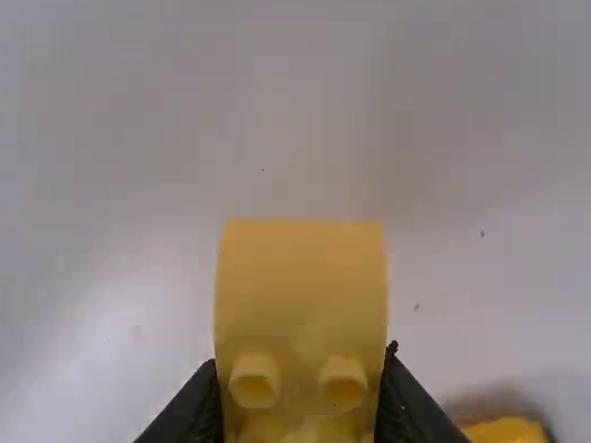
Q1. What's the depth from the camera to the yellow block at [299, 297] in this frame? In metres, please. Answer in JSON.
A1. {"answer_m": 0.080}

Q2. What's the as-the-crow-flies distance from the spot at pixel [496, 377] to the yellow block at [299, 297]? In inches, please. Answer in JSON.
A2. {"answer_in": 4.0}

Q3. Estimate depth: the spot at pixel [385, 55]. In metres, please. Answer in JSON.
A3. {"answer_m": 0.110}

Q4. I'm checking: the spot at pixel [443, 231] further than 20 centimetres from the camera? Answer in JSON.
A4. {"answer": false}

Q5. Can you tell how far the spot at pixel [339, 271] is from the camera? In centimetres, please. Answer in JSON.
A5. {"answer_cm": 8.1}

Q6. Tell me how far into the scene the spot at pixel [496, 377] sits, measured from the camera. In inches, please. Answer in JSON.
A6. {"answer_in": 5.7}

